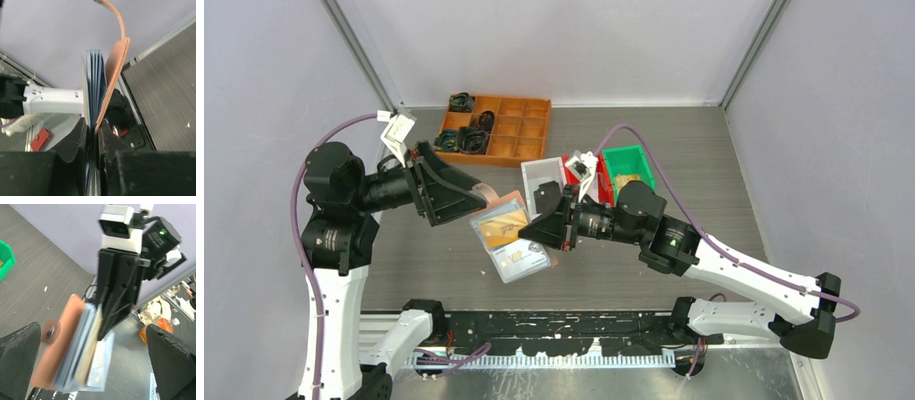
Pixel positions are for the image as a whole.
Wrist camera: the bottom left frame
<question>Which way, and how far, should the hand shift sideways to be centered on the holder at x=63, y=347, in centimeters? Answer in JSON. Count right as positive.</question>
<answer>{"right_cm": -3.3}</answer>
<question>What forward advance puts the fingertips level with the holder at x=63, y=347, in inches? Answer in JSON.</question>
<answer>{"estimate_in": 0.2}</answer>
